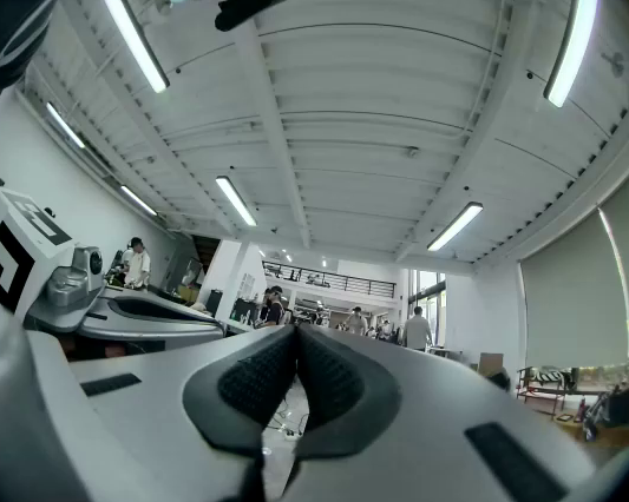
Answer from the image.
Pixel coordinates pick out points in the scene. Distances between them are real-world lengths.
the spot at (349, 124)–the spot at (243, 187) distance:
2.10 metres
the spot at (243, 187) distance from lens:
2.88 metres
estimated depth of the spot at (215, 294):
4.06 metres
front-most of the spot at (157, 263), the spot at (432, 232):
the spot at (432, 232)
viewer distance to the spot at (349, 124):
1.57 metres
